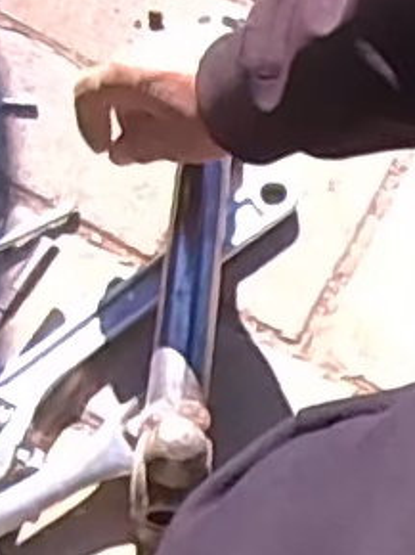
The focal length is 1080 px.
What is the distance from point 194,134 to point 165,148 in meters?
0.029

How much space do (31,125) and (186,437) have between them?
0.260 m

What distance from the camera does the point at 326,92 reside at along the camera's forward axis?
1.501 ft

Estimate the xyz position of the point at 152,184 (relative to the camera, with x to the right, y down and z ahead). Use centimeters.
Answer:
(-3.5, -5.9, 68.0)

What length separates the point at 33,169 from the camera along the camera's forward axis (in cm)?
67.5

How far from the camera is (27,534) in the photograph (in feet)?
1.977

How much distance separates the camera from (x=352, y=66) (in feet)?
1.458

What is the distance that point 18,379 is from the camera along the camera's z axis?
620mm

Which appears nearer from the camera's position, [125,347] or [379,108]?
[379,108]

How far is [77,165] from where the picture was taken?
68.0cm

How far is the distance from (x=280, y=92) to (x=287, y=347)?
0.220 m

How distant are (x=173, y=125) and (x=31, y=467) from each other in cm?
20.9

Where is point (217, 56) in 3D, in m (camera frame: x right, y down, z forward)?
(0.005, -0.105, 0.508)

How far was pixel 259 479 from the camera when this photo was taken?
0.373 m

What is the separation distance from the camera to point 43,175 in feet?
2.214

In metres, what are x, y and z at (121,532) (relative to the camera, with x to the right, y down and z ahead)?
(-0.049, 0.143, 0.613)

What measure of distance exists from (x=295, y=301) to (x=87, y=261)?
0.130 meters

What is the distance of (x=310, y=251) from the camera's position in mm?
678

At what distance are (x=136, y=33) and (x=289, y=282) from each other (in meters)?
0.196
